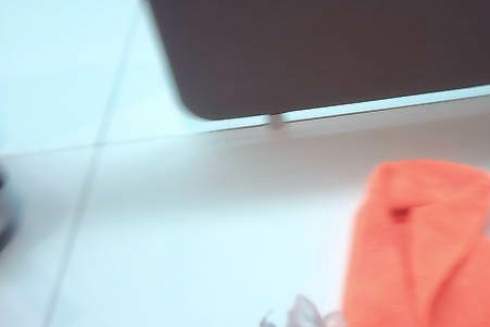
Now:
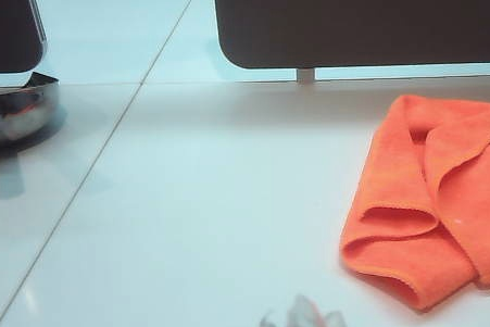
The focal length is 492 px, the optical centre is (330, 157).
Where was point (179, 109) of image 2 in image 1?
[143, 183]
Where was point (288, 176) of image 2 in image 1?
[267, 284]
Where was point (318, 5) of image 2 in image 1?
[283, 54]
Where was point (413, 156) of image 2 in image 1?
[397, 255]
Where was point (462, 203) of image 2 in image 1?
[452, 326]
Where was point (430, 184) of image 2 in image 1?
[418, 305]
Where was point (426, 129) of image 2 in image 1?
[409, 207]
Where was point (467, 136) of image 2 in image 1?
[454, 223]
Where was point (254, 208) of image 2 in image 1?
out of view
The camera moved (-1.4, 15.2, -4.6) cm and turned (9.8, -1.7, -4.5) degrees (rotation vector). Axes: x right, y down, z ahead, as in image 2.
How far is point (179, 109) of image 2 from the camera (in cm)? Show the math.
In image 1: (143, 183)
Lens distortion: small
Without the rotation = (143, 183) rotated by (-9.8, 1.7, 4.5) degrees = (151, 254)
Parallax in y = 254 - 109 = 145 px
Pixels from centre = 254 - 157 = 97 px
Depth = (focal length × move down - pixels from centre × move ahead) / parallax = (492 × 15.2 - 97 × (-4.6)) / 145 = (7478.4 - (-446.2)) / 145 = 7924.6 / 145 = 54.7 cm
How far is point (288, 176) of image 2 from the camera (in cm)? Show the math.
In image 1: (267, 284)
Lens distortion: small
Without the rotation = (267, 284) rotated by (-9.8, 1.7, 4.5) degrees = (265, 373)
Parallax in y = 373 - 176 = 197 px
Pixels from centre = 373 - 157 = 216 px
Depth = (focal length × move down - pixels from centre × move ahead) / parallax = (492 × 15.2 - 216 × (-4.6)) / 197 = (7478.4 - (-993.6)) / 197 = 8472 / 197 = 43.0 cm
